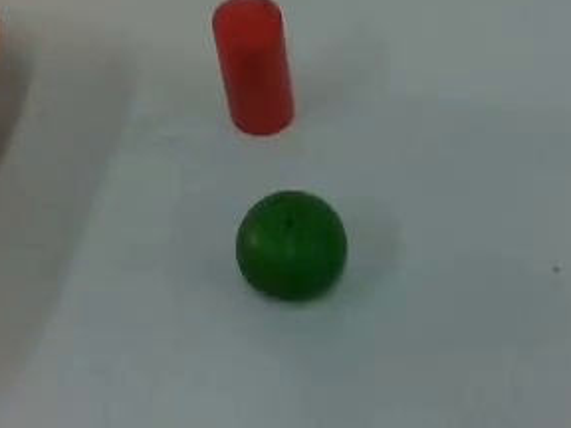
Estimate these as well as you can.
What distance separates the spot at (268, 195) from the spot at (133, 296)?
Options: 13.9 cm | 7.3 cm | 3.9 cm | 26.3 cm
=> 7.3 cm
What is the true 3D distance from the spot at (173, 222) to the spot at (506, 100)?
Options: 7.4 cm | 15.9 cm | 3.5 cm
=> 15.9 cm
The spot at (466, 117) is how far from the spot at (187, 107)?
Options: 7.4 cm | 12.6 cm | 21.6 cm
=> 12.6 cm
